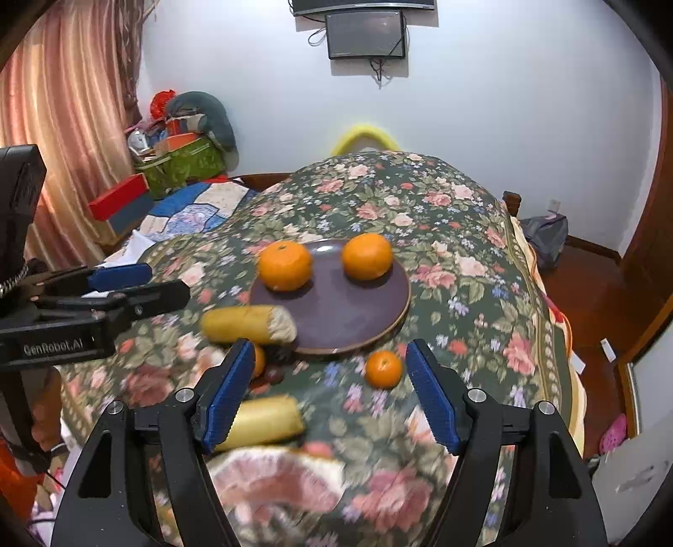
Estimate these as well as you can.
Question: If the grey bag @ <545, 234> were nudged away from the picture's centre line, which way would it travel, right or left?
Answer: right

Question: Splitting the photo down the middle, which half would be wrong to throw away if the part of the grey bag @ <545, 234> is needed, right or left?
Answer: right

